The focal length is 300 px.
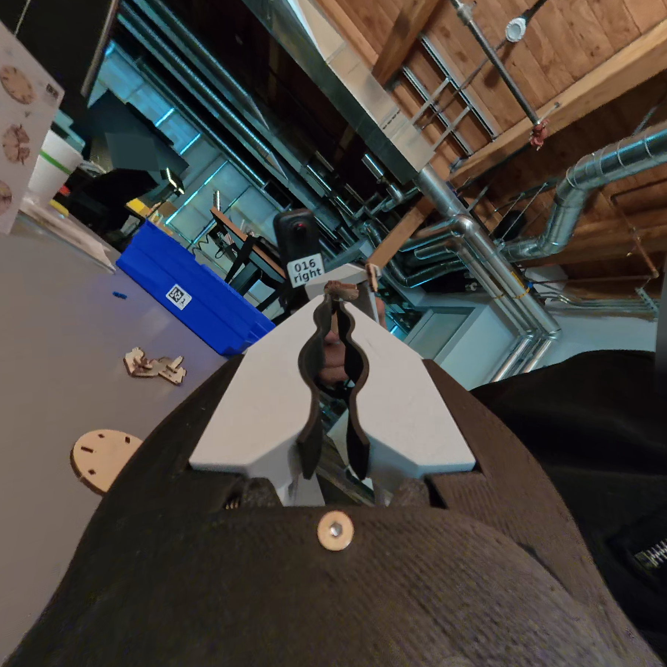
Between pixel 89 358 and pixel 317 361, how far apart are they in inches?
9.37

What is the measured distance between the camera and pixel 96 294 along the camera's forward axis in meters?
0.371

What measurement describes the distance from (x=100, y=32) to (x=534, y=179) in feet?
11.520

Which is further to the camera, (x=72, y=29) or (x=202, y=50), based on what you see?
(x=202, y=50)

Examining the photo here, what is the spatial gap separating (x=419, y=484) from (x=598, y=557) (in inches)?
8.66

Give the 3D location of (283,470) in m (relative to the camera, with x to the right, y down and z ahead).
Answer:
(-0.011, 0.031, 0.069)

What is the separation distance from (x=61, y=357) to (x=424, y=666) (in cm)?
27.9

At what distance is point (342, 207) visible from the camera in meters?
4.702

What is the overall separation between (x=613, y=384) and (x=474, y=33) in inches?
95.29

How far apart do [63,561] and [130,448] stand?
0.076 meters

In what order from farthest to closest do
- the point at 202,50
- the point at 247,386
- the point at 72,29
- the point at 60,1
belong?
the point at 202,50
the point at 72,29
the point at 60,1
the point at 247,386

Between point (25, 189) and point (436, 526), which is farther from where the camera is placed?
point (25, 189)

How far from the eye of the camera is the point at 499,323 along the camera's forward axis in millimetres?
3340

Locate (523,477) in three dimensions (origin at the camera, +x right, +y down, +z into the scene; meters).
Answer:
(0.040, 0.030, 0.062)

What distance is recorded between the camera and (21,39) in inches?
11.21

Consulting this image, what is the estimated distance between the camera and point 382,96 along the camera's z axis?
2.497 metres

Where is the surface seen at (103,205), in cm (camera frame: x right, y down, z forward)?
(-163.3, -91.5, 214.4)

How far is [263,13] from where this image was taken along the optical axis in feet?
7.771

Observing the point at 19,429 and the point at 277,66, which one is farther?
the point at 277,66

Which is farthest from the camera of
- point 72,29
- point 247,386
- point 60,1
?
point 72,29

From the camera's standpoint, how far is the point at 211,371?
0.442 m

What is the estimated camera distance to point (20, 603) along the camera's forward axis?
0.101 m

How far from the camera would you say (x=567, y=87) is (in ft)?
6.836
